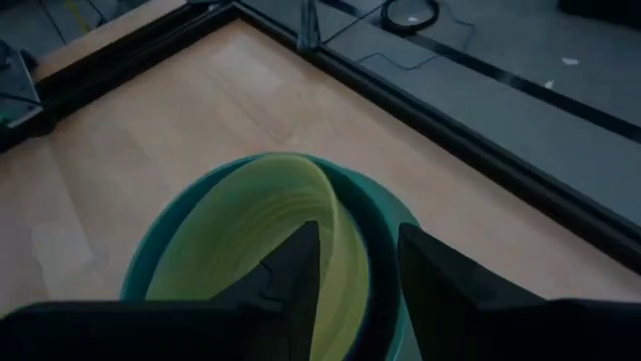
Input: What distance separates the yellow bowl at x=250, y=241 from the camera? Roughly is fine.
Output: about 0.20 metres
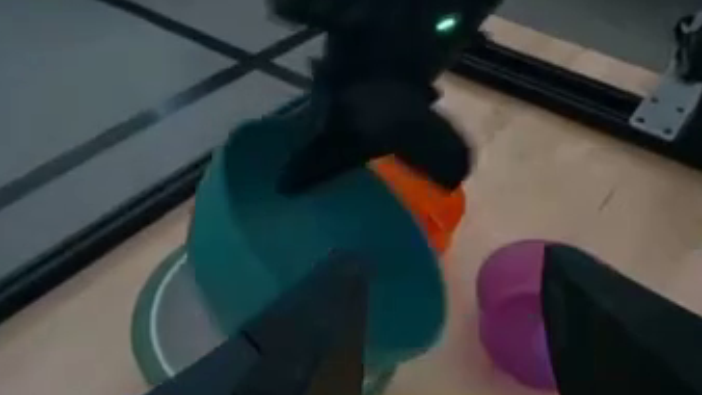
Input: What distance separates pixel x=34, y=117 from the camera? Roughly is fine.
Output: about 2.03 metres
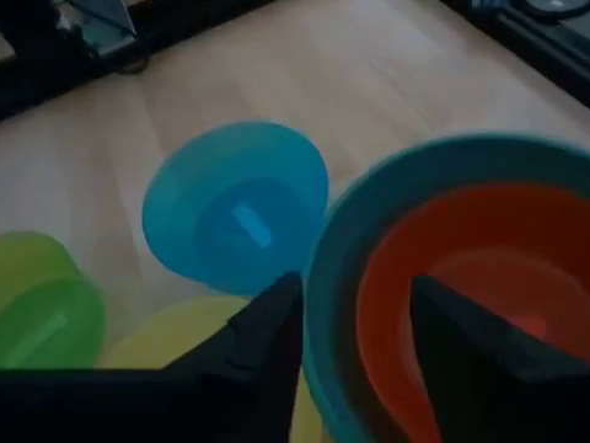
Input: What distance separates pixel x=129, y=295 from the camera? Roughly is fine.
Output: about 0.28 metres
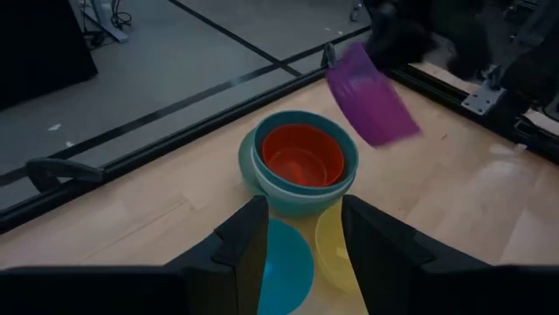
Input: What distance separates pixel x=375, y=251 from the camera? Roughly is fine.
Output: about 0.08 metres
